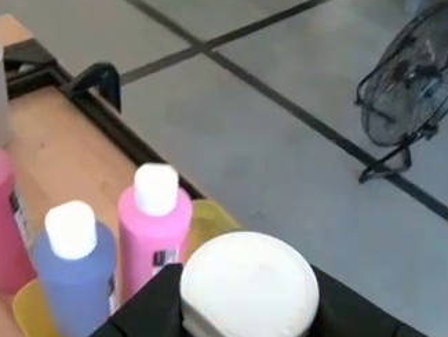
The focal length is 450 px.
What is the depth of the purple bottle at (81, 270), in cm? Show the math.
True size ≈ 4.4 cm
Edge pixels: (43, 284), (115, 259)
Apparent size = √((115 - 43)² + (284 - 259)²) = 76 px
Distance = focal length · true size / apparent size = 450 · 4.4 / 76 = 26.1 cm
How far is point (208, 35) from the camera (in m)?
2.29
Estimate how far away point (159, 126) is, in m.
1.81
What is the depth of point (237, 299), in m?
0.09
